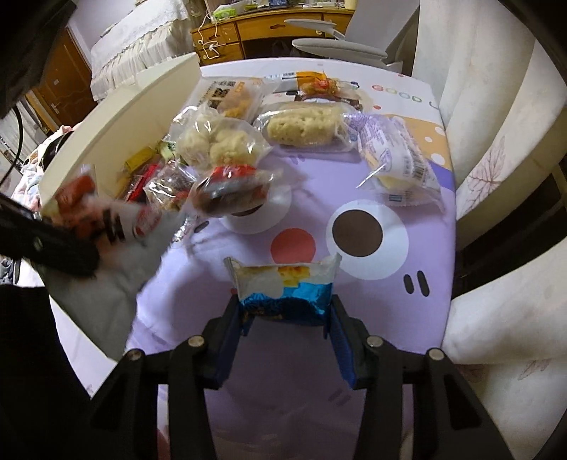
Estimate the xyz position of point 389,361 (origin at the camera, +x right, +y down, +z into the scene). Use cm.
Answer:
(3.7, 4.1, 6.2)

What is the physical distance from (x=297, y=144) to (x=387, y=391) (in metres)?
0.198

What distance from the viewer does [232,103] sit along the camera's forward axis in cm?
18.5

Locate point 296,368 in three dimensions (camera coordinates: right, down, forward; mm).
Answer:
(8, 84, 128)

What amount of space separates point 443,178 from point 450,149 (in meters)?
0.059

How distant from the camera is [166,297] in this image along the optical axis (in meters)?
0.159

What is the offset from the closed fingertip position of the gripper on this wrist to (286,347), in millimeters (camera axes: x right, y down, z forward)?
(0, 33, 6)

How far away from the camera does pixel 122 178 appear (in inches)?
8.70

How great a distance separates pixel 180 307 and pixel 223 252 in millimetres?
57

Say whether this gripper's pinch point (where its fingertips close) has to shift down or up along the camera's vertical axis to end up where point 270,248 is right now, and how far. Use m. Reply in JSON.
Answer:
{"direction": "up", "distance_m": 0.033}

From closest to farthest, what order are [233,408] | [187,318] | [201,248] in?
[233,408], [187,318], [201,248]

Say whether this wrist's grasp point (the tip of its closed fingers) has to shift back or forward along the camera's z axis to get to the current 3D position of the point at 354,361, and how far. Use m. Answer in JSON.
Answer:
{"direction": "back", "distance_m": 0.062}

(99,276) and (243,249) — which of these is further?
(243,249)

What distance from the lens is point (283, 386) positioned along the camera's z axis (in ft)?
0.407

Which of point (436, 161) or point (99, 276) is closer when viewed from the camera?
point (99, 276)

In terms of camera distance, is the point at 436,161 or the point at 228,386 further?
the point at 436,161

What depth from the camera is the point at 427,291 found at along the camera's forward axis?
5.25 inches

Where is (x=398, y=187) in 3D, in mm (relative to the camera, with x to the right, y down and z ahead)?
(79, -40, 133)

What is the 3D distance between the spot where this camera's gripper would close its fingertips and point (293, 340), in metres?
0.030

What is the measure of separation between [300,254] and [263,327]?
2.30 inches

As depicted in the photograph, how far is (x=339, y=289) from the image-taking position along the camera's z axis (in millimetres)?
145

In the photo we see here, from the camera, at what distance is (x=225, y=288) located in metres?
0.156

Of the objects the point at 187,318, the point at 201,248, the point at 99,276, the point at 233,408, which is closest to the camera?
the point at 99,276

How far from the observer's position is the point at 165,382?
62 mm

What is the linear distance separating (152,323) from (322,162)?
211mm

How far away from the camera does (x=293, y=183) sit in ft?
0.607

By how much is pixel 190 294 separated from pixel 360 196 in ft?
0.525
